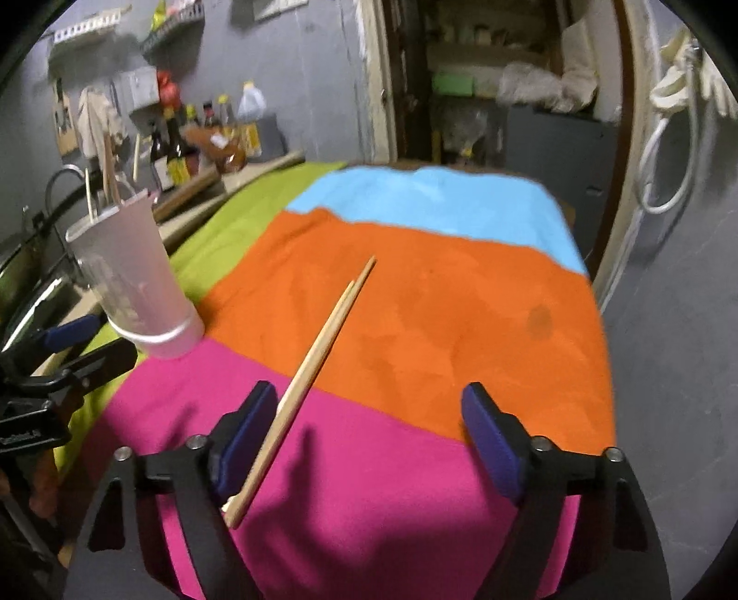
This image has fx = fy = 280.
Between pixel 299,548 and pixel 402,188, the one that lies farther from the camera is pixel 402,188.
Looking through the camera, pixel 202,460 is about 0.062 meters away.
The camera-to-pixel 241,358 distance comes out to 0.191 meters.
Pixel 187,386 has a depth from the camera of 0.174 meters.
